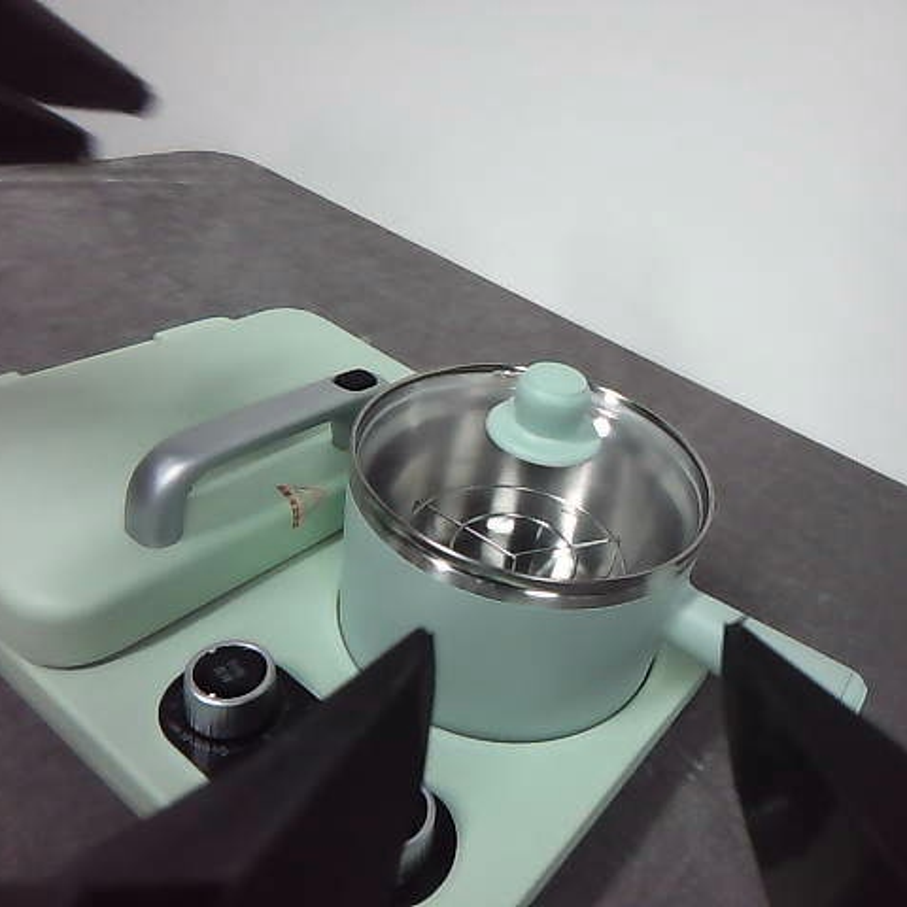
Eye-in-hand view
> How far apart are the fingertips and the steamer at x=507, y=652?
8.4 in.
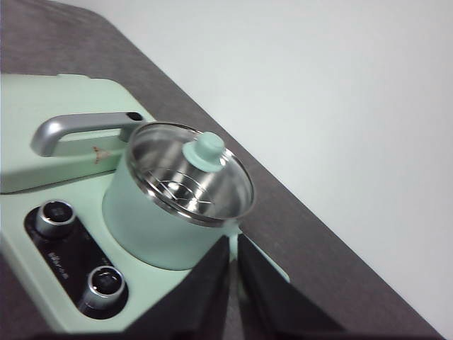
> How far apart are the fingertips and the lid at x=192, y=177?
12.0 in.
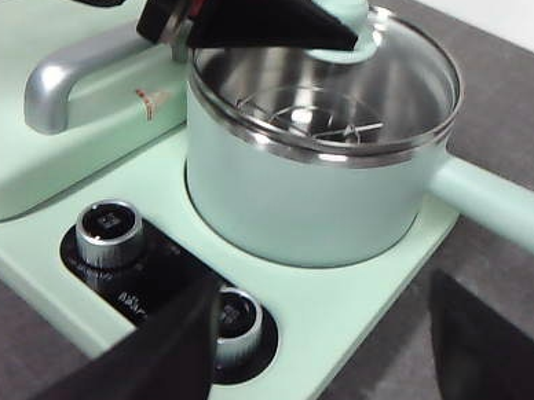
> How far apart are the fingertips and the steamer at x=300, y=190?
7.7 in.
